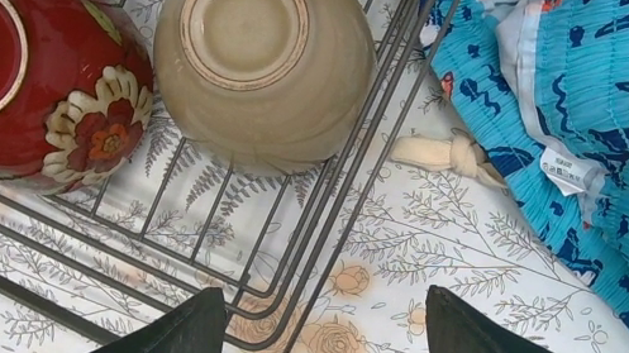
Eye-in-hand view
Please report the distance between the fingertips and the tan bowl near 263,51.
110 millimeters

